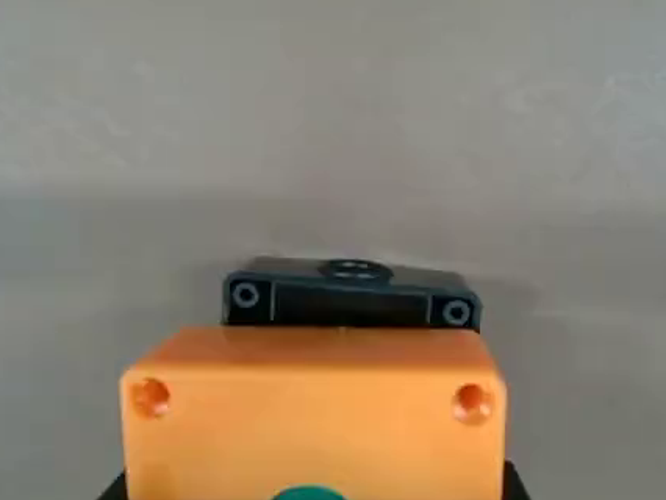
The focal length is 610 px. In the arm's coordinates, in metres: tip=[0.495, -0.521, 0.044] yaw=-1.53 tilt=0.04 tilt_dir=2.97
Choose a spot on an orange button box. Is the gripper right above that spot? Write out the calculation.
Orange button box: at (311, 488)
Spot straight below the gripper: (325, 475)
Offset right in the picture ≈ 0.000 m
Offset up in the picture ≈ 0.014 m (measured parallel to the ground, though from here the point appears below the landing spot)
Picture right, in the arm's axes = (cos(yaw), sin(yaw)) = (cos(-1.53), sin(-1.53)) = (0.041, -0.999)
Picture up, in the arm's axes = (-sin(yaw), cos(yaw)) = (0.999, 0.041)
Move = offset right × picture right + offset up × picture up = 0.000 × (0.041, -0.999) + 0.014 × (0.999, 0.041) = (0.014, 0.001) m
Target = tip + move = (0.495, -0.521) + (0.014, 0.001) = (0.509, -0.520) m
Length of the move = √(0.014² + 0.001²) = 0.014 m
Lined up (within 0.02 m)? 0.014 < 0.02, so yes
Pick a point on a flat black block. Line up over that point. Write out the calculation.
Flat black block: at (350, 296)
Spot straight below the gripper: (325, 475)
Offset right in the picture ≈ 0.006 m
Offset up in the picture ≈ 0.045 m
Picture right, in the arm's axes = (cos(yaw), sin(yaw)) = (cos(-1.53), sin(-1.53)) = (0.041, -0.999)
Picture up, in the arm's axes = (-sin(yaw), cos(yaw)) = (0.999, 0.041)
Move = offset right × picture right + offset up × picture up = 0.006 × (0.041, -0.999) + 0.045 × (0.999, 0.041) = (0.045, -0.004) m
Target = tip + move = (0.495, -0.521) + (0.045, -0.004) = (0.540, -0.525) m
Length of the move = √(0.045² + (-0.004)²) = 0.045 m
Already lined up (within 0.02 m)? 0.045 ≥ 0.02, so no
